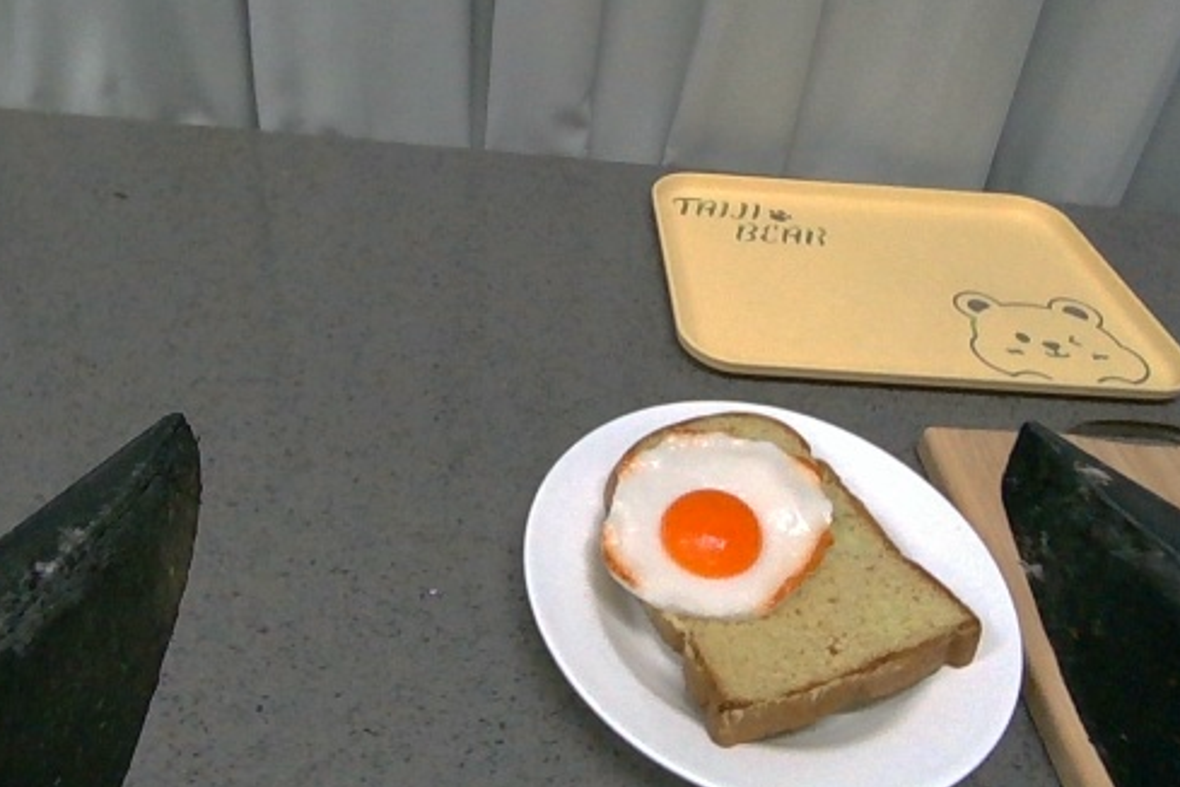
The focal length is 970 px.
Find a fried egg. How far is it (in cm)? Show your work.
Pixel: (717, 520)
Opposite edges: (609, 505), (827, 548)
Span in the image = sqrt((827 - 609)**2 + (548 - 505)**2) = 222 px
Actual span ~ 8.6 cm
Distance = focal length * actual span / span in the image = 970 * 8.6 / 222 = 37.6 cm
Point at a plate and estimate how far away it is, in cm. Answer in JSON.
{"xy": [884, 756], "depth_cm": 33.8}
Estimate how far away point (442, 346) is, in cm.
55.7
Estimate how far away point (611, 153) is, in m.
0.77
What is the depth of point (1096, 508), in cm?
8.4
